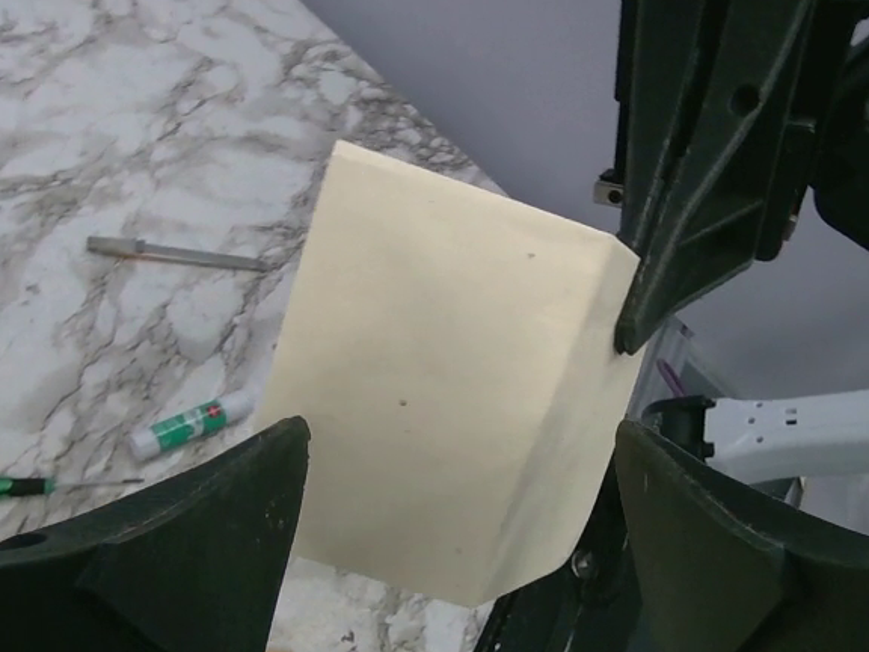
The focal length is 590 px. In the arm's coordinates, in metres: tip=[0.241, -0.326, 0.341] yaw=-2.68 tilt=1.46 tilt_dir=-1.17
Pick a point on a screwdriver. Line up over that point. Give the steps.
Screwdriver: pixel (11, 486)
Spot straight below the gripper: (457, 436)
Error right in the picture ≈ -0.135 m
Error up in the picture ≈ 0.059 m (measured parallel to the ground, though from here the point appears below the landing spot)
Picture right, in the arm's axes = (cos(yaw), sin(yaw)) = (cos(-2.68), sin(-2.68)) = (-0.895, -0.445)
Picture up, in the arm's axes = (-sin(yaw), cos(yaw)) = (0.445, -0.895)
Move = error right × picture right + error up × picture up = -0.135 × (-0.895, -0.445) + 0.059 × (0.445, -0.895) = (0.147, 0.007) m
Goal = tip + move = (0.241, -0.326) + (0.147, 0.007) = (0.388, -0.319) m
Length of the move = √(0.147² + 0.007²) = 0.147 m
Lined up already (within 0.02 m)? 0.147 ≥ 0.02, so no
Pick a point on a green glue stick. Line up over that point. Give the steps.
Green glue stick: pixel (202, 420)
Spot straight below the gripper: (457, 436)
Error right in the picture ≈ -0.045 m
Error up in the picture ≈ 0.123 m
Picture right, in the arm's axes = (cos(yaw), sin(yaw)) = (cos(-2.68), sin(-2.68)) = (-0.895, -0.445)
Picture up, in the arm's axes = (-sin(yaw), cos(yaw)) = (0.445, -0.895)
Move = error right × picture right + error up × picture up = -0.045 × (-0.895, -0.445) + 0.123 × (0.445, -0.895) = (0.095, -0.090) m
Goal = tip + move = (0.241, -0.326) + (0.095, -0.090) = (0.336, -0.416) m
Length of the move = √(0.095² + (-0.090)²) = 0.131 m
Lined up already (within 0.02 m)? 0.131 ≥ 0.02, so no
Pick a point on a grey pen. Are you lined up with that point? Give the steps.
Grey pen: pixel (112, 246)
Spot straight below the gripper: (457, 436)
Error right in the picture ≈ -0.139 m
Error up in the picture ≈ 0.243 m
Picture right, in the arm's axes = (cos(yaw), sin(yaw)) = (cos(-2.68), sin(-2.68)) = (-0.895, -0.445)
Picture up, in the arm's axes = (-sin(yaw), cos(yaw)) = (0.445, -0.895)
Move = error right × picture right + error up × picture up = -0.139 × (-0.895, -0.445) + 0.243 × (0.445, -0.895) = (0.233, -0.156) m
Goal = tip + move = (0.241, -0.326) + (0.233, -0.156) = (0.474, -0.482) m
Length of the move = √(0.233² + (-0.156)²) = 0.280 m
Lined up (within 0.02 m)? 0.280 ≥ 0.02, so no
